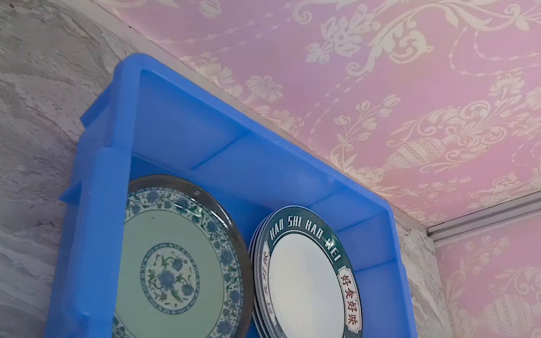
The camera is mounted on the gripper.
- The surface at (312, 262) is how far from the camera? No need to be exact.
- 46cm
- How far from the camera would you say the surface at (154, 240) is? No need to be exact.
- 33cm
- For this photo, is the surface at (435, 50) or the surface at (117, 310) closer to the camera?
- the surface at (117, 310)
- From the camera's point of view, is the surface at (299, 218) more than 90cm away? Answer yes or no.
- no
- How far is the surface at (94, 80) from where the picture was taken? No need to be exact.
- 38cm
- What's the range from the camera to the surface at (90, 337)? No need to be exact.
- 20cm
